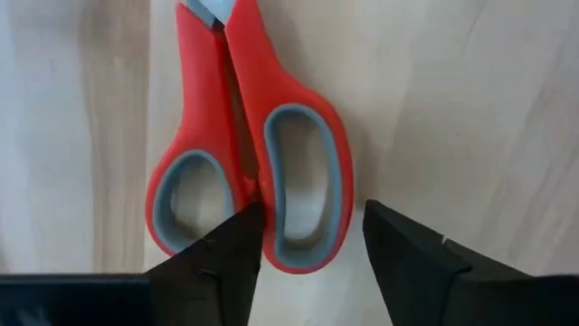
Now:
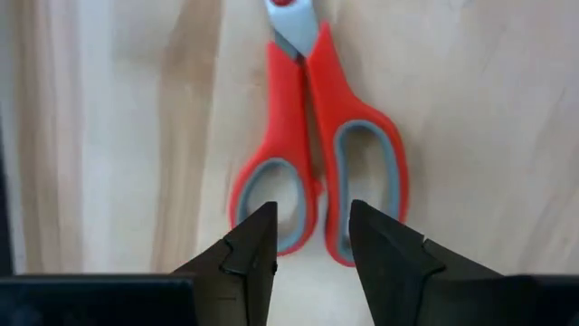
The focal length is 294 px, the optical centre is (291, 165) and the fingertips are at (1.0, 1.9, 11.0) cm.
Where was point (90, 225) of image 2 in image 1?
[13, 232]
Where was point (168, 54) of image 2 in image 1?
[88, 20]
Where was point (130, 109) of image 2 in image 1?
[47, 91]
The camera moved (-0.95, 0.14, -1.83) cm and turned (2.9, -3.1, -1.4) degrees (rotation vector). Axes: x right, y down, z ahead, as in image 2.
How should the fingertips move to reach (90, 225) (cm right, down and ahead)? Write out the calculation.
Match in image 1: (13, 232)
Lens distortion: small
With the camera's turn undone = (13, 232) rotated by (-2.9, 3.1, 1.4) degrees = (37, 238)
Parallax in x = 37 - 90 = -53 px
Pixels from centre = 37 - 291 = -254 px
Depth = (focal length · move right - pixels from centre · move ahead) / parallax = (294 · (-0.95) - (-254) · (-1.83)) / (-53) = (-279.3 - 464.82) / (-53) = -744.12 / (-53) = 14.0 cm
Right of the camera = (x - centre x) · depth / focal length = (90 - 291) · 14.0 / 294 = -9.6 cm
Down from the camera = (y - centre y) · depth / focal length = (225 - 165) · 14.0 / 294 = 2.9 cm
From the fingertips = (right, down, depth) - fingertips = (-9.6, 2.9, 14.0) - (1.0, 1.9, 11.0) = (-10.6, 1.0, 3.0) cm
If I closed now, would that point be between the fingertips? no
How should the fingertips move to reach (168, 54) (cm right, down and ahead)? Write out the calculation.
Match in image 1: (88, 20)
Lens distortion: small
With the camera's turn undone = (88, 20) rotated by (-2.9, 3.1, 1.4) degrees = (118, 38)
Parallax in x = 118 - 168 = -50 px
Pixels from centre = 118 - 291 = -173 px
Depth = (focal length · move right - pixels from centre · move ahead) / parallax = (294 · (-0.95) - (-173) · (-1.83)) / (-50) = (-279.3 - 316.59) / (-50) = -595.89 / (-50) = 11.9 cm
Right of the camera = (x - centre x) · depth / focal length = (168 - 291) · 11.9 / 294 = -5.0 cm
Down from the camera = (y - centre y) · depth / focal length = (54 - 165) · 11.9 / 294 = -4.5 cm
From the fingertips = (right, down, depth) - fingertips = (-5.0, -4.5, 11.9) - (1.0, 1.9, 11.0) = (-6.0, -6.4, 0.9) cm
If I closed now, would that point be between the fingertips? no
